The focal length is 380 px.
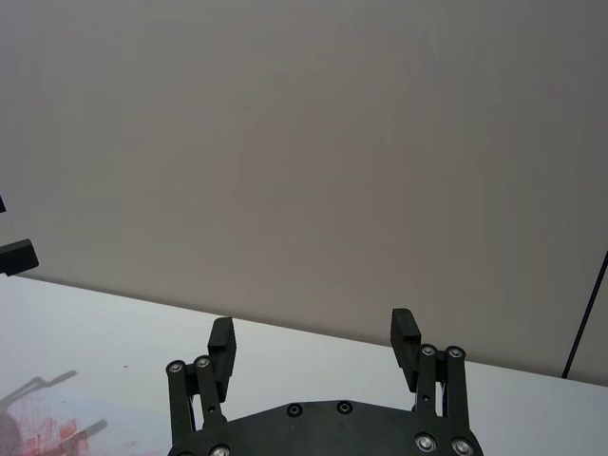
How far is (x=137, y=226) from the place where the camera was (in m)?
0.474

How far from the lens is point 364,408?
9.9cm

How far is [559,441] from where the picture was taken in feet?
1.085

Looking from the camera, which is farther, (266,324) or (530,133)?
(266,324)

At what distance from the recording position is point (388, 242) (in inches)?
15.21

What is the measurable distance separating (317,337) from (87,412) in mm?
244

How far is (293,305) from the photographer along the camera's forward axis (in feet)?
1.496

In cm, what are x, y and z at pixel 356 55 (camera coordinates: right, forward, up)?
(4.6, 32.0, 14.8)

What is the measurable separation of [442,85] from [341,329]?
11.31 inches

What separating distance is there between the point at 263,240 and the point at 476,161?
0.234 meters

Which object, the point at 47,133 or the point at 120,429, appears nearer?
the point at 120,429

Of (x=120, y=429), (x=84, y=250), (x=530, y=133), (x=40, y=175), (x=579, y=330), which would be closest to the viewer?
(x=530, y=133)

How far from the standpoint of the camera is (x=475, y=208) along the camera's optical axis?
34.6cm

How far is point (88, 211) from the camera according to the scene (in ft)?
1.597

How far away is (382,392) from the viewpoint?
0.376m

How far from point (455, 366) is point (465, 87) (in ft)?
0.830

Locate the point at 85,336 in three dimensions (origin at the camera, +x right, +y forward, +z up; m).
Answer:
(-0.257, 0.440, -0.129)

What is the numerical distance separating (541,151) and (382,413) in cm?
30.1

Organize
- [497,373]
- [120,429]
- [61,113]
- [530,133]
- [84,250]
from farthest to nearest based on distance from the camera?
[84,250] → [61,113] → [497,373] → [120,429] → [530,133]

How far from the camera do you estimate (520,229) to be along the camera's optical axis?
0.342m

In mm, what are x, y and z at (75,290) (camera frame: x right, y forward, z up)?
(-322, 526, -88)

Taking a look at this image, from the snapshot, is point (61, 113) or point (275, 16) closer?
point (275, 16)

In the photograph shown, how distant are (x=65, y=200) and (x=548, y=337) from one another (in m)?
0.596
